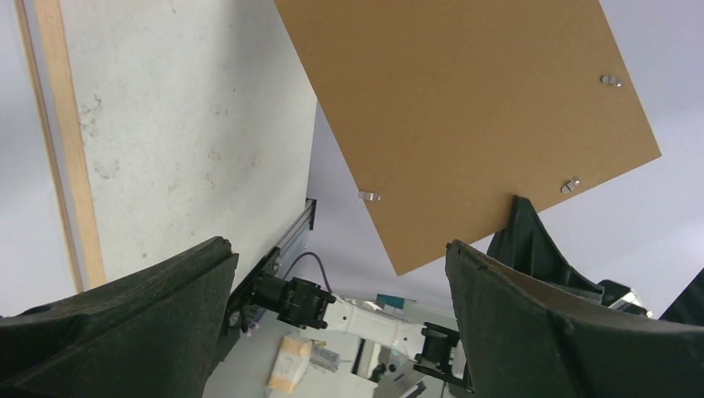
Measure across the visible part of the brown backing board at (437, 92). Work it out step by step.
True size ≈ 27.0 cm
Edge pixels: (337, 138), (605, 18)
Size in the image = √((605 - 337)² + (138 - 18)²) = 294 px
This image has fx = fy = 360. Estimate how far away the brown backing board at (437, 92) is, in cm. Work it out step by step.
Distance from the camera = focal length × true size / size in the image = 360 × 27.0 / 294 = 33.1 cm
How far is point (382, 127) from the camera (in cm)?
33.4
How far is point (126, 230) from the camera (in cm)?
33.7
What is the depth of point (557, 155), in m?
0.346
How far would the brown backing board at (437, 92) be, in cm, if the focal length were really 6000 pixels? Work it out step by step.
Distance from the camera = focal length × true size / size in the image = 6000 × 27.0 / 294 = 551.0 cm
